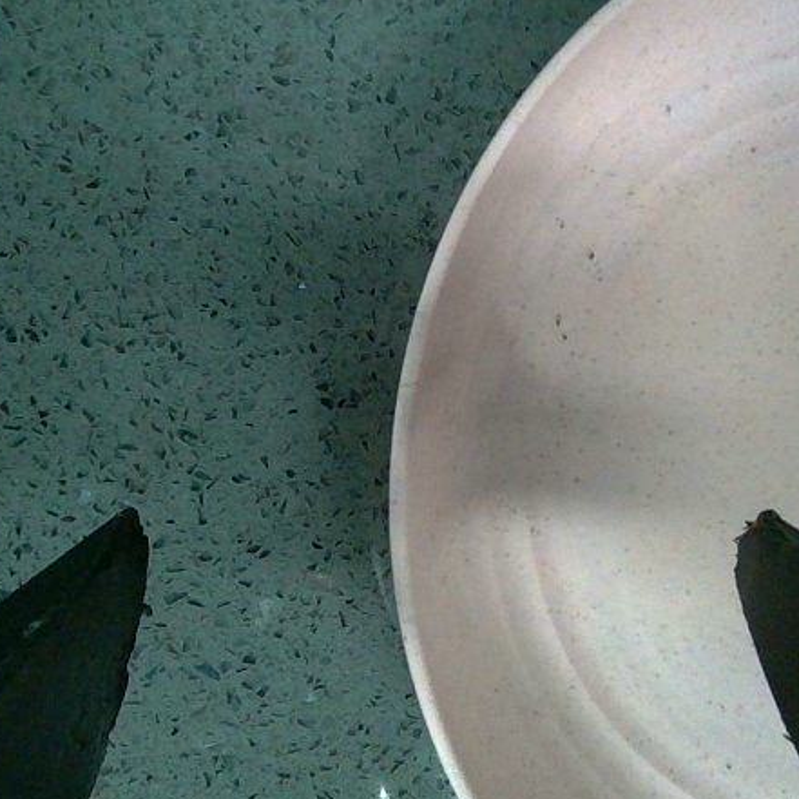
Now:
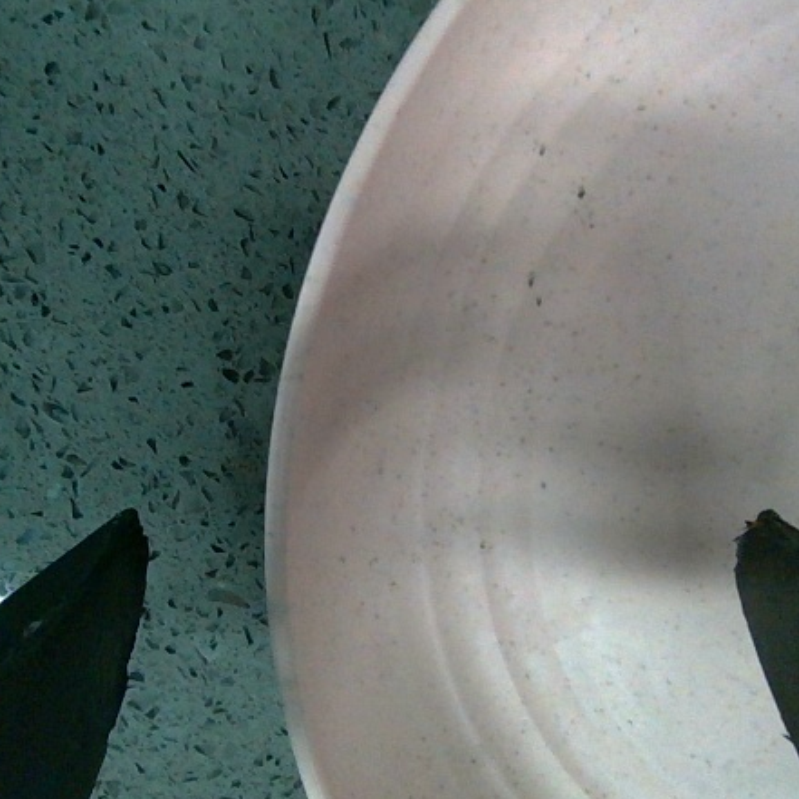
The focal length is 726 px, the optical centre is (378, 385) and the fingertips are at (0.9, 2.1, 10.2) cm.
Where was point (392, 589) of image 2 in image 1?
[466, 565]
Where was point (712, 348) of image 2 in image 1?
[696, 368]
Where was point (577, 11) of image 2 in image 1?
[583, 128]
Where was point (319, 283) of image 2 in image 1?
[423, 333]
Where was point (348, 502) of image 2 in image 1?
[434, 492]
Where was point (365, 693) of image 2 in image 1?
[453, 647]
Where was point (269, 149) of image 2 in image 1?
[354, 229]
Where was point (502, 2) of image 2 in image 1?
[536, 124]
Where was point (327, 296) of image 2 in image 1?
[428, 340]
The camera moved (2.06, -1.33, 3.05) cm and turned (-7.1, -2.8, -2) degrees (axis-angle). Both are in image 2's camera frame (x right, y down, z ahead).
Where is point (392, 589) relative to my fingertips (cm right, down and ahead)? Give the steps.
Match in image 1: (466, 565)
Lens distortion: small
With the camera's turn undone = (466, 565) rotated by (7.1, 2.8, 2) degrees = (495, 476)
Disparity in y = 476 - 589 = -113 px
Pixels from centre = 476 - 385 = 91 px
Depth = (focal length · move down - pixels from centre · move ahead) / disparity = (726 · (-1.33) - 91 · 3.05) / (-113) = (-965.58 - 277.55) / (-113) = -1243.13 / (-113) = 11.0 cm
Right of the camera = (x - centre x) · depth / focal length = (392 - 378) · 11.0 / 726 = 0.2 cm
Down from the camera = (y - centre y) · depth / focal length = (589 - 385) · 11.0 / 726 = 3.1 cm
From the fingertips = (right, down, depth) - fingertips = (0.2, 3.1, 11.0) - (0.9, 2.1, 10.2) = (-0.7, 1.0, 0.8) cm
Between the fingers? maybe
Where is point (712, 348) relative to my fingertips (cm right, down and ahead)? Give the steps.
Match in image 1: (696, 368)
Lens distortion: small
With the camera's turn undone = (696, 368) rotated by (7.1, 2.8, 2) degrees = (745, 288)
Disparity in y = 288 - 348 = -60 px
Pixels from centre = 288 - 385 = -97 px
Depth = (focal length · move down - pixels from centre · move ahead) / disparity = (726 · (-1.33) - (-97) · 3.05) / (-60) = (-965.58 - (-295.85)) / (-60) = -669.73 / (-60) = 11.2 cm
Right of the camera = (x - centre x) · depth / focal length = (712 - 378) · 11.2 / 726 = 5.2 cm
Down from the camera = (y - centre y) · depth / focal length = (348 - 385) · 11.2 / 726 = -0.6 cm
From the fingertips = (right, down, depth) - fingertips = (5.2, -0.6, 11.2) - (0.9, 2.1, 10.2) = (4.3, -2.7, 1.0) cm
Between the fingers? no
